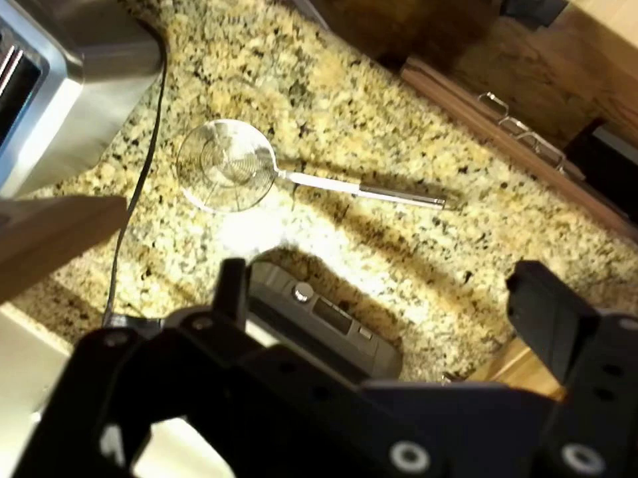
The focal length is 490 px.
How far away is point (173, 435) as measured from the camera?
32.34 inches

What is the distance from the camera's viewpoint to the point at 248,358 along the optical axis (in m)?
0.094

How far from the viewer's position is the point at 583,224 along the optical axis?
0.674 metres

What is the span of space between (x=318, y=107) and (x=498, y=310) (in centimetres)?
39.9

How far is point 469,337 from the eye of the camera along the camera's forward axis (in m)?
0.769

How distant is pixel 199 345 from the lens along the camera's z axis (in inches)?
4.18

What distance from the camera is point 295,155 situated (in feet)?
2.310

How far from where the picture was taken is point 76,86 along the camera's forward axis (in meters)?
0.524

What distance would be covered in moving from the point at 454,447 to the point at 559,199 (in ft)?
2.168

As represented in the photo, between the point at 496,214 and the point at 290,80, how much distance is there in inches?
13.32

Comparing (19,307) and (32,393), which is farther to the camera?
(19,307)

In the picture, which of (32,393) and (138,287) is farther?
(138,287)

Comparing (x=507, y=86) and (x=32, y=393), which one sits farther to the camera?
(x=507, y=86)

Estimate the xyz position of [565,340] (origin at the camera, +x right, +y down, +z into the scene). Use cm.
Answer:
(6.5, 2.7, 13.4)

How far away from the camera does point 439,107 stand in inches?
25.91

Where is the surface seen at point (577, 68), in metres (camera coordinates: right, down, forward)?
(0.761, -0.507, 1.493)

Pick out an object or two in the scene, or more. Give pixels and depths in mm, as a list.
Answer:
- strainer (227, 166): 726 mm
- granite counter (314, 87): 662 mm

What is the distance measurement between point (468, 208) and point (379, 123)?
0.172 meters
